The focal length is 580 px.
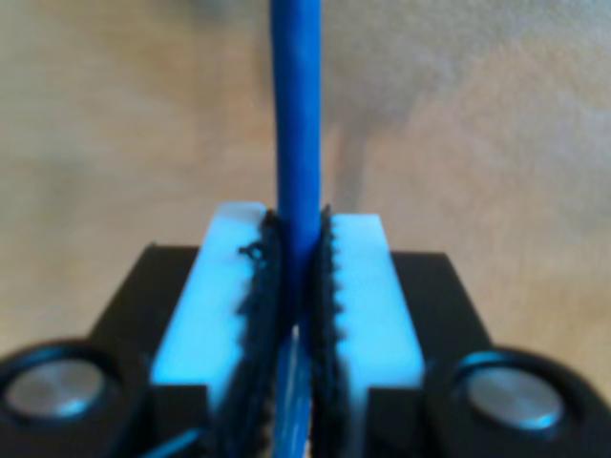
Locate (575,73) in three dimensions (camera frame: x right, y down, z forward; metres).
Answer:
(0.051, -0.030, 0.113)

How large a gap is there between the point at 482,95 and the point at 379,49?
0.02 meters

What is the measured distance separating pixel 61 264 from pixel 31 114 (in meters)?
0.04

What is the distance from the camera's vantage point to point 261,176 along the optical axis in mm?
126

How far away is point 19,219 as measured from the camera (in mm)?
131

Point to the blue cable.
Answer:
(297, 125)

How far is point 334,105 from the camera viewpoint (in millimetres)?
114

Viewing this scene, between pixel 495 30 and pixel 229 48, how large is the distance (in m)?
0.05

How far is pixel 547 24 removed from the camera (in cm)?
10.8

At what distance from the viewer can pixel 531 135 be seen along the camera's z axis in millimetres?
120

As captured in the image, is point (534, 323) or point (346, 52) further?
point (534, 323)

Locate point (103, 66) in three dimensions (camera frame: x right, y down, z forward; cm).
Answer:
(-4.0, -3.1, 11.1)

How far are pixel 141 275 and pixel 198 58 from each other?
0.157ft

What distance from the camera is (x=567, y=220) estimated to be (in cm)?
13.2

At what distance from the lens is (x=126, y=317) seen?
74mm

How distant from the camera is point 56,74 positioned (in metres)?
0.11
